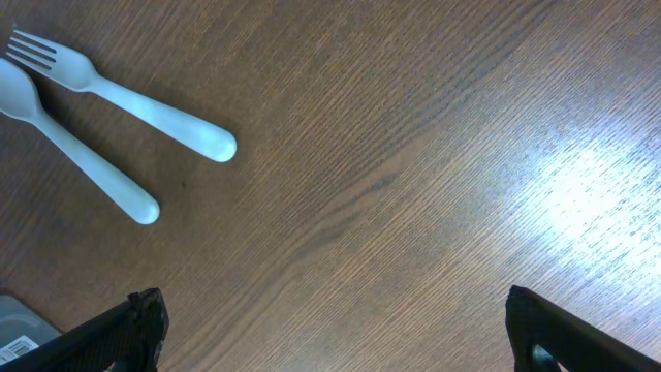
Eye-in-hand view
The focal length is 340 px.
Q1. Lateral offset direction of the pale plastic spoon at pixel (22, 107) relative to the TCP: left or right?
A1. left

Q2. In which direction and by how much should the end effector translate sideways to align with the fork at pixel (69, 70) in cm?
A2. 17.5 cm to the left

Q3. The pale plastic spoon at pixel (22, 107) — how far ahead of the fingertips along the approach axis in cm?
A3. 15.7 cm

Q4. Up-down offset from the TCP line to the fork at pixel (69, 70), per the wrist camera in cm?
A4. 4.8 cm up

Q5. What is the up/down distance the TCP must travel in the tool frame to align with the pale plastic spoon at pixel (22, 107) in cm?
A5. 2.4 cm up

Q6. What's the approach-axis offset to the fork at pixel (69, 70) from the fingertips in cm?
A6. 16.2 cm

